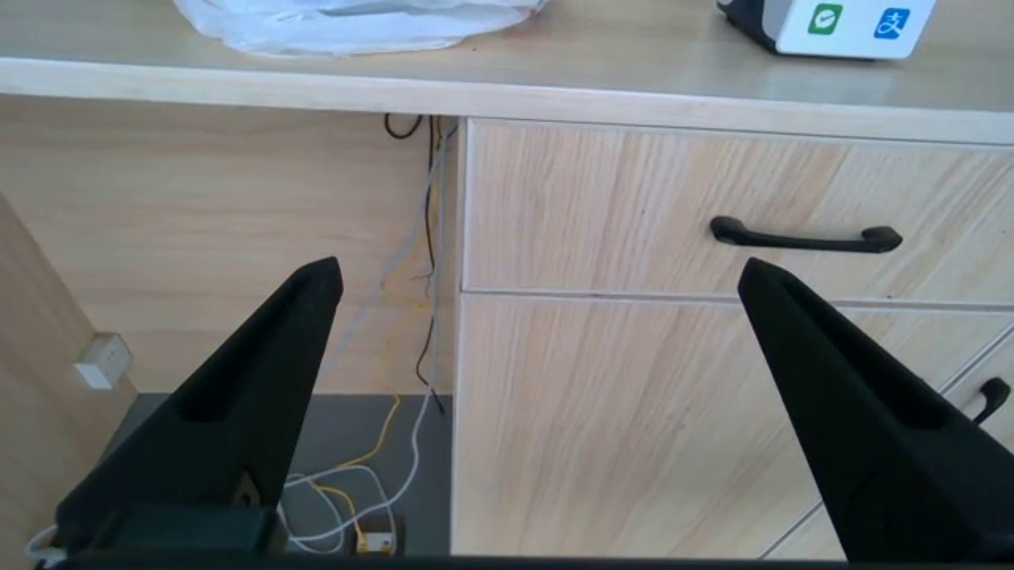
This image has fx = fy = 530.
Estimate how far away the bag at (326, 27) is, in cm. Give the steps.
Actual size ≈ 16.6 cm
Opposite edges: (195, 27), (506, 27)
Apparent size = 506 − 195 = 311 px
Depth = focal length × actual size / apparent size = 530 × 16.6 / 311 = 28.3 cm
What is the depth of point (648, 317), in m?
0.389
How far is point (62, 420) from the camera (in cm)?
100.2
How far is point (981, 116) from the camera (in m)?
0.290
